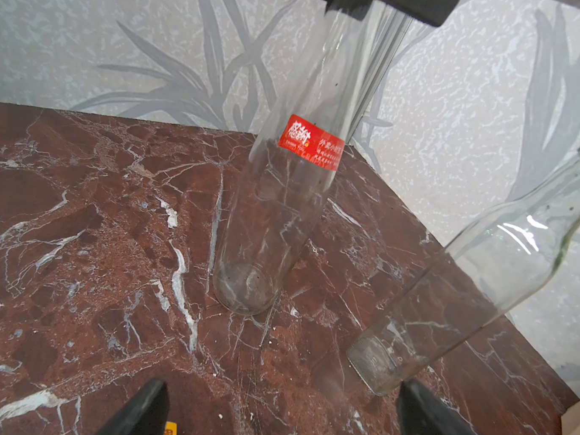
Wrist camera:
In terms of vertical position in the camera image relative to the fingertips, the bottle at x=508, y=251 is further up.
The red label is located 12.9 cm from the end effector's fingertips.
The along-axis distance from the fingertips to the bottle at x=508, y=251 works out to 9.7 cm.
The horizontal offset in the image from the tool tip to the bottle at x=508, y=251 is 14.4 cm right.
